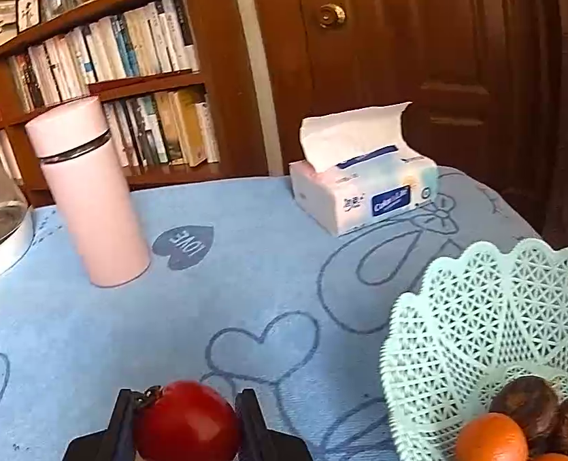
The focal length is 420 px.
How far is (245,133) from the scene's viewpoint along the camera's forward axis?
1119 mm

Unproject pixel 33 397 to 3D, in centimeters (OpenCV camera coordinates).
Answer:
(-17.0, 11.3, 23.3)

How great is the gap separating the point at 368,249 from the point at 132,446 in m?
0.290

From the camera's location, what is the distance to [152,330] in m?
0.289

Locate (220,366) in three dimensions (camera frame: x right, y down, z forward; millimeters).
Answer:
(-39, 86, 254)

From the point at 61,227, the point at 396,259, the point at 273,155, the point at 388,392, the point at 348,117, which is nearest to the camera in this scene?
the point at 388,392

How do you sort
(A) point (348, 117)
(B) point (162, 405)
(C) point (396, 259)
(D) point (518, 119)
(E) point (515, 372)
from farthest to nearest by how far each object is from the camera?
(D) point (518, 119), (A) point (348, 117), (C) point (396, 259), (E) point (515, 372), (B) point (162, 405)

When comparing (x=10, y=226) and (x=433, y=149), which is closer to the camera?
(x=10, y=226)

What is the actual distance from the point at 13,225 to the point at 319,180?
1.103ft

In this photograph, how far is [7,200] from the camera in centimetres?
39.8

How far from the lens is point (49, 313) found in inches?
12.46

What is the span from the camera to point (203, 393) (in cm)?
10.5

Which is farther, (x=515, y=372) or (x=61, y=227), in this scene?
(x=61, y=227)

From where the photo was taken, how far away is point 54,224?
472 millimetres

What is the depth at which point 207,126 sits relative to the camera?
1.069 meters

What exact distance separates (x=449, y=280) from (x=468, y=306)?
0.024 m

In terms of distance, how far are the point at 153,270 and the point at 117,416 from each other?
28.2 cm

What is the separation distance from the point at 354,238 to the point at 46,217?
1.288 feet

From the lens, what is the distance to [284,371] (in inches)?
9.76

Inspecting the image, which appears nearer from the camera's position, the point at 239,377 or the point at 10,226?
the point at 239,377

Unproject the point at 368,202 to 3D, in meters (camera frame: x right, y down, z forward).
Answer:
(0.078, -0.027, 0.382)

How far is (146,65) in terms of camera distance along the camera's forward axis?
40.99 inches

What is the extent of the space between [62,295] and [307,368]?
0.236 metres
